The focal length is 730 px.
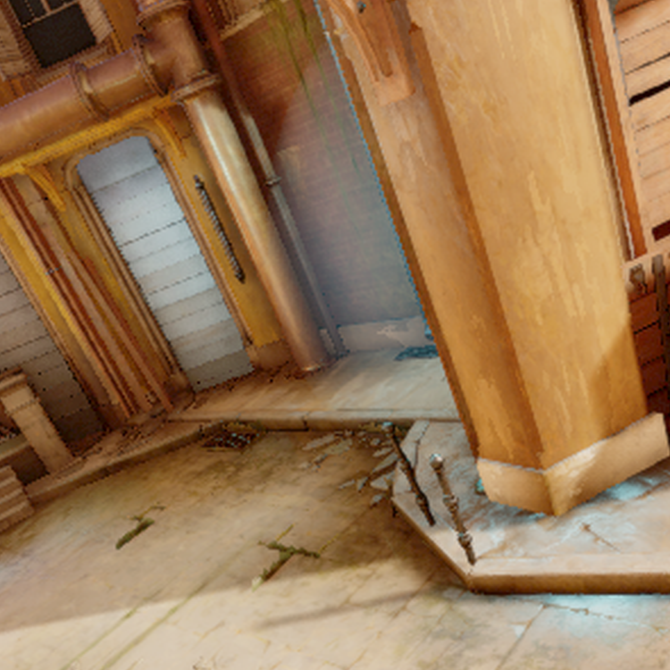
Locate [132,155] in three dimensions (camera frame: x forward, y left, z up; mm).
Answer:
(11798, 2969, 2493)

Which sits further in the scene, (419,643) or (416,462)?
(416,462)

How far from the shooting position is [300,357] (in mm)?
11204

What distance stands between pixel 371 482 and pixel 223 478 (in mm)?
2341

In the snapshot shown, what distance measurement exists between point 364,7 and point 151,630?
5.23 meters

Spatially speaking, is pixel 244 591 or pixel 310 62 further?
pixel 310 62

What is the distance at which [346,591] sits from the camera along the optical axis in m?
5.81

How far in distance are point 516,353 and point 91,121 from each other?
8.03 metres

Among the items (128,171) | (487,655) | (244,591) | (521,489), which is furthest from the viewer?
(128,171)

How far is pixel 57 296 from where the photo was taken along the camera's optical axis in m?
12.1

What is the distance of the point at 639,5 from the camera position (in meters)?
5.53

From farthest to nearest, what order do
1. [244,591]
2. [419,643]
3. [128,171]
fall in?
[128,171], [244,591], [419,643]

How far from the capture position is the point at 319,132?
1006 centimetres

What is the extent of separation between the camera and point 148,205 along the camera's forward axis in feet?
39.6

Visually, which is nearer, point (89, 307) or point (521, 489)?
point (521, 489)

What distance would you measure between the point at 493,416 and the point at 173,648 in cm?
339

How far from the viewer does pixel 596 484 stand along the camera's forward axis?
547cm

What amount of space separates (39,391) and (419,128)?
10.2 m

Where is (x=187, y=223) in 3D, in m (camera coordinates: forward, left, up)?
(12.07, 2.26, 1.58)

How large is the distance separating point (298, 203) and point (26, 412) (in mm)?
5374

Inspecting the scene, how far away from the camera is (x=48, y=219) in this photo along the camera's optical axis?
1173cm

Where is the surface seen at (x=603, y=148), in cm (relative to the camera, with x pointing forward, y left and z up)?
(554, -194, 127)

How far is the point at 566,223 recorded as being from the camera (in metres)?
5.11
